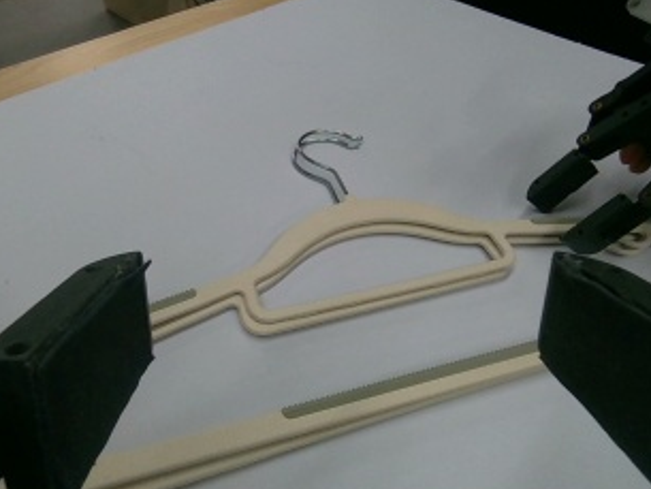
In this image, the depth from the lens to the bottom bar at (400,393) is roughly 21.3cm.
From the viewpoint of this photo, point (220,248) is 26.6cm away.
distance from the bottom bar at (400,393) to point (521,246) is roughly 13.1cm
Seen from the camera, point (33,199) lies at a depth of 27.9cm.
